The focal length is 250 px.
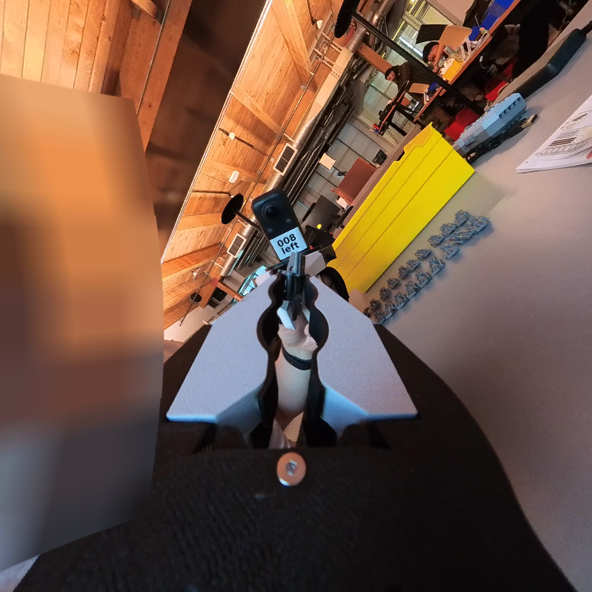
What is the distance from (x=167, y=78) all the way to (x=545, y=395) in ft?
11.496

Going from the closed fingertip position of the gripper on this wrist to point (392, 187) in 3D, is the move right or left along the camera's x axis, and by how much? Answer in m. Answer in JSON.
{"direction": "right", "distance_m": 0.160}

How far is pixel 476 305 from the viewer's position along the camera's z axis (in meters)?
0.204

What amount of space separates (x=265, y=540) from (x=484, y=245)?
0.294 m

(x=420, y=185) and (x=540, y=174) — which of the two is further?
(x=420, y=185)

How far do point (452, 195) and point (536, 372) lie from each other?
367 mm

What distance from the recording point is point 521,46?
2269 mm

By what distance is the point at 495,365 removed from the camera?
156 mm

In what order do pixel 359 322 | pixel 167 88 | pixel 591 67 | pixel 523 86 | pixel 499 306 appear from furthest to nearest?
1. pixel 167 88
2. pixel 523 86
3. pixel 591 67
4. pixel 499 306
5. pixel 359 322

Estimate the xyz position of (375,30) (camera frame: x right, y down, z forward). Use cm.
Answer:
(76.5, -256.3, 239.4)

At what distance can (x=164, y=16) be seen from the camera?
7.315 feet

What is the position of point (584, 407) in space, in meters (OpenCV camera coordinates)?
(0.125, 0.048, 0.107)

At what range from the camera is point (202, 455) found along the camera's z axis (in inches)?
2.07

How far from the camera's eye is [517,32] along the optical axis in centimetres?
224.4

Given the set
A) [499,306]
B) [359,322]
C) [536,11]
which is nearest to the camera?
[359,322]

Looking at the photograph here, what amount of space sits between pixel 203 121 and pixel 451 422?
165.75 inches

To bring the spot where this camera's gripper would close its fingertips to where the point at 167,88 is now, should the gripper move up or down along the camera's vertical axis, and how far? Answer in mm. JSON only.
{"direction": "up", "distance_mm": 2185}

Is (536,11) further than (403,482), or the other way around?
(536,11)

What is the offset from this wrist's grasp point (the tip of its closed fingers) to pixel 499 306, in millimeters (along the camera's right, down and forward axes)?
(151, 21, 29)

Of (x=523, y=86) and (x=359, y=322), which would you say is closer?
(x=359, y=322)

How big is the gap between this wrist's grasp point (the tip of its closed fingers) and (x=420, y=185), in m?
0.363

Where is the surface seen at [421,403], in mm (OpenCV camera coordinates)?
(34, 29, 67)

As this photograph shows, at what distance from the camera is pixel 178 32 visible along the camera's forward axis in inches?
90.62

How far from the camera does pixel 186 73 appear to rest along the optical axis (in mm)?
2711

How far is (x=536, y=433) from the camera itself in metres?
0.117
